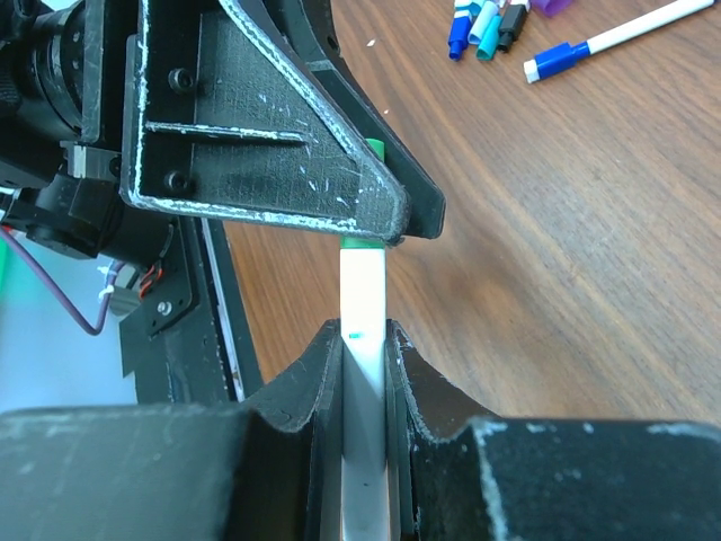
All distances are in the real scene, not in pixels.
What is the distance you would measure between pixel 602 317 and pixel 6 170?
0.311 m

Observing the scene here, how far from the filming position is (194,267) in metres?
0.441

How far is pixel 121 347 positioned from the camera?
46.1cm

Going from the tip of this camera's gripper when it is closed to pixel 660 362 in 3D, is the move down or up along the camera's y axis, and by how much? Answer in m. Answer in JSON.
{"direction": "down", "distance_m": 0.025}

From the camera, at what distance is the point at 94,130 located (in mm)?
131

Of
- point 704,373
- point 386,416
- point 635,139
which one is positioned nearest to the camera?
point 386,416

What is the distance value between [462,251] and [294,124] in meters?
0.202

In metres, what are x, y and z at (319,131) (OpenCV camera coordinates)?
(-0.012, -0.036, 0.110)

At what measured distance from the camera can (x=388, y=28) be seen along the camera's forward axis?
15.90 inches

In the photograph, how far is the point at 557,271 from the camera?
261mm

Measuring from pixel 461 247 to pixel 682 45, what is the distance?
0.577 feet

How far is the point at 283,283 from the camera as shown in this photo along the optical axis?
1.233ft

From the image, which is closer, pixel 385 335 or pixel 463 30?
pixel 385 335

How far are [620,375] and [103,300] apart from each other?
516 mm

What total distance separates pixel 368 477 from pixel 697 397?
0.595 feet

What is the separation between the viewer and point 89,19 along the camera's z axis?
12.9 cm

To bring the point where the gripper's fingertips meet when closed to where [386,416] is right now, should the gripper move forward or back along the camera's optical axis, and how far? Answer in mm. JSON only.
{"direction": "back", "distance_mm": 40}

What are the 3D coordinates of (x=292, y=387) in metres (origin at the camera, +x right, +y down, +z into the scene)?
(-0.015, 0.022, 0.089)

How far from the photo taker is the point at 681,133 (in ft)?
0.812

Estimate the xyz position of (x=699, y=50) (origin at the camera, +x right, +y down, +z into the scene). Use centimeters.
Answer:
(19.3, -13.3, 25.6)

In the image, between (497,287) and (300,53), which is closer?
(300,53)

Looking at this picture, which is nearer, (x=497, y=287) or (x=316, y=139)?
(x=316, y=139)

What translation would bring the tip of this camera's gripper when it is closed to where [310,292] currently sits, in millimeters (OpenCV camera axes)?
(-46, -6, 207)

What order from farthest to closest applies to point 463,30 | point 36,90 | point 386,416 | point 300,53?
point 463,30 > point 36,90 > point 300,53 > point 386,416

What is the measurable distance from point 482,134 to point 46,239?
0.359m

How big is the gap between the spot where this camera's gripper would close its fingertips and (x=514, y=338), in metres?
0.144

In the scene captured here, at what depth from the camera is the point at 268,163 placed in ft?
0.388
